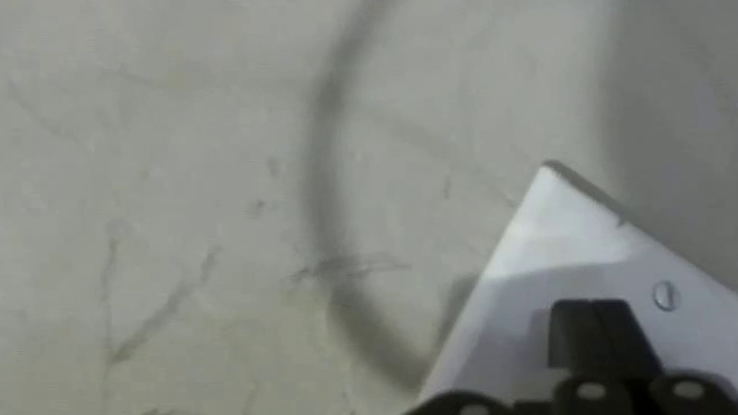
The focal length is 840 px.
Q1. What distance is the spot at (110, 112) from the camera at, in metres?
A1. 0.181 m

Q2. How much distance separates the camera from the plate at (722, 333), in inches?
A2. 7.6 in

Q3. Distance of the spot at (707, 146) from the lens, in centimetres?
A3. 21.2 cm

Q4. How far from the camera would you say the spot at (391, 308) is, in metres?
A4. 0.181 m

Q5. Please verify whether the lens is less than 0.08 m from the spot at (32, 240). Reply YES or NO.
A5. NO

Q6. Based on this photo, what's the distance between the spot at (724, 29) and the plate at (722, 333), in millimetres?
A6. 87 mm

